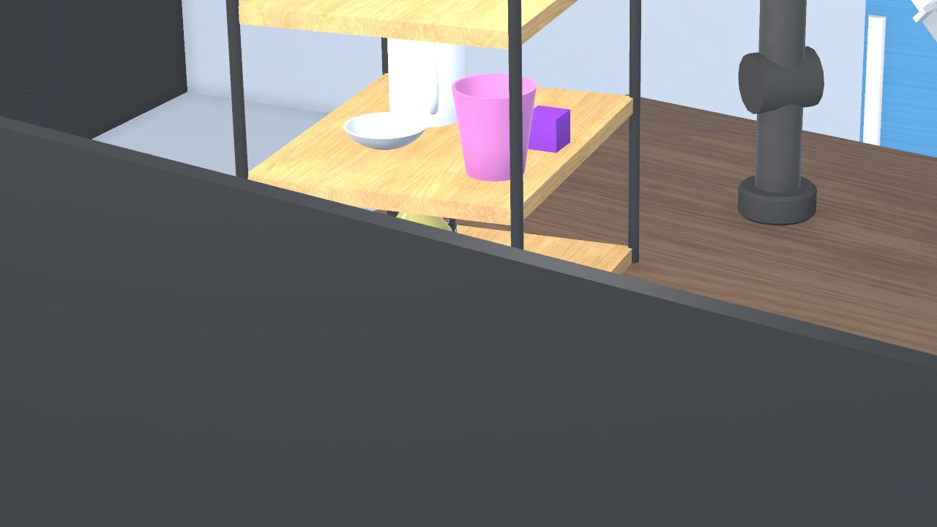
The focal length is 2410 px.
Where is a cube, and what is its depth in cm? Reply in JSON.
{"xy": [550, 129], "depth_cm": 244.1}
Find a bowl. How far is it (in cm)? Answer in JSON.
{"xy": [385, 129], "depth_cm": 250.8}
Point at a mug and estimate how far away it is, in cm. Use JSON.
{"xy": [425, 78], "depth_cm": 251.1}
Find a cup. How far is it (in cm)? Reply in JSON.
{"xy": [490, 123], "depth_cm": 234.0}
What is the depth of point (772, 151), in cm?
276.6
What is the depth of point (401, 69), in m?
2.52
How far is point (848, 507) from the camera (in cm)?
155.9
